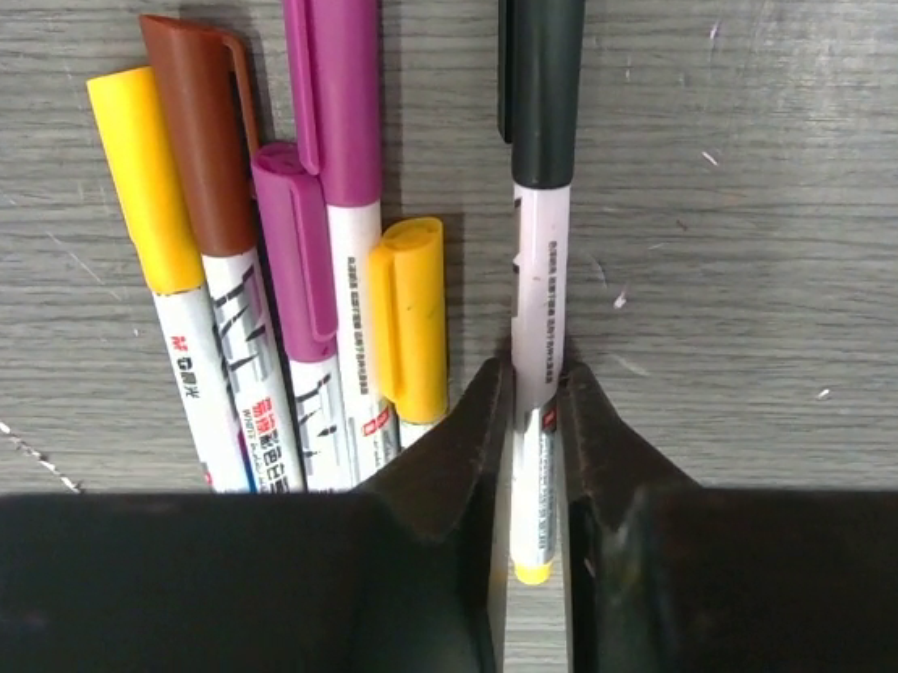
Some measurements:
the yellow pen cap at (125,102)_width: 1.1 centimetres
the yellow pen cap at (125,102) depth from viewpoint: 11.7 centimetres
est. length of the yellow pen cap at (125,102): 4.0 centimetres
